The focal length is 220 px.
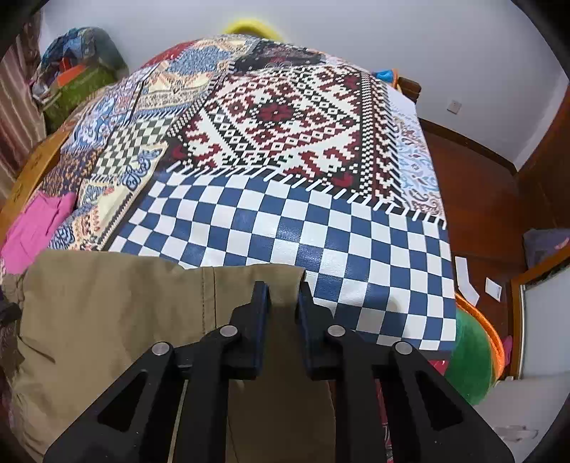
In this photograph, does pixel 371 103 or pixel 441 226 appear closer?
pixel 441 226

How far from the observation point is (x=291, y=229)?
145 millimetres

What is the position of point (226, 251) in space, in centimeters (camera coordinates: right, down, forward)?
(-3.3, 1.0, 13.9)

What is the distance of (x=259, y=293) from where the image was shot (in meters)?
0.102

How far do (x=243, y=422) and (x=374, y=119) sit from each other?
0.951 ft

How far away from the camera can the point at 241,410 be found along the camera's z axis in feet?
0.282

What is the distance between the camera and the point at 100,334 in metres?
0.089

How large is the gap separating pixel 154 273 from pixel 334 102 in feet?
0.814

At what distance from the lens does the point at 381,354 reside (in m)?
0.063

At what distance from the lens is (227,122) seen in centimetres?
20.8

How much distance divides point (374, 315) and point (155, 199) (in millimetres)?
180

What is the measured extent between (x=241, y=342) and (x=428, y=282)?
0.414 ft

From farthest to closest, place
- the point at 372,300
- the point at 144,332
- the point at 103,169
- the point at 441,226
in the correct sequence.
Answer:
the point at 103,169 → the point at 441,226 → the point at 372,300 → the point at 144,332

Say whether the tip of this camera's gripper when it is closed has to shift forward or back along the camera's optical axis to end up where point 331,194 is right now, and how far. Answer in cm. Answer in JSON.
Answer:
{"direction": "forward", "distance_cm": 3.3}

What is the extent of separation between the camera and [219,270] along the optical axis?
11.9 centimetres

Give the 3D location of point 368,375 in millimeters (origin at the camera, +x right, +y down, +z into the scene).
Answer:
(27, 42, 53)

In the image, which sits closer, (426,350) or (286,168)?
(426,350)

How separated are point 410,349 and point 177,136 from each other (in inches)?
9.65

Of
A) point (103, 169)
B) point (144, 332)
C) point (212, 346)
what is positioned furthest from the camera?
point (103, 169)

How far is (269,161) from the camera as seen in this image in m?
0.179

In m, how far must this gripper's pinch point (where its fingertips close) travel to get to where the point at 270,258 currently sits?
0.024

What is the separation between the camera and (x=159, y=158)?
0.176 meters

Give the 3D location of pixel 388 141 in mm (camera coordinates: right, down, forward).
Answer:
(116, -99, 195)

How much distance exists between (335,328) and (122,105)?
0.506 metres

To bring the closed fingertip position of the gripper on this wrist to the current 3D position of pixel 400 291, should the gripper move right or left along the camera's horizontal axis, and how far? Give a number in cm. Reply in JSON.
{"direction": "right", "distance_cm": 7.7}

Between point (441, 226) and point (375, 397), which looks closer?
point (375, 397)

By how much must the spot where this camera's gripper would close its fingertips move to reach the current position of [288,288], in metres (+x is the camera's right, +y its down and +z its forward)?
(0.004, -0.009, -0.014)
